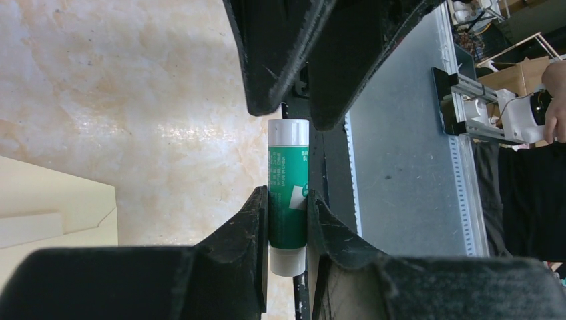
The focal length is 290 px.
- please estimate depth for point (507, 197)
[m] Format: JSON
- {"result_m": 0.898}
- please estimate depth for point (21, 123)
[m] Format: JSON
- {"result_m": 0.233}
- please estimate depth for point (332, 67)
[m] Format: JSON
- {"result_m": 0.158}
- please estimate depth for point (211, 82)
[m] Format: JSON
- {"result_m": 0.342}
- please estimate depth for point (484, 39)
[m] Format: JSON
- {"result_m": 3.316}
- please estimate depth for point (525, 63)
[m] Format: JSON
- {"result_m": 2.254}
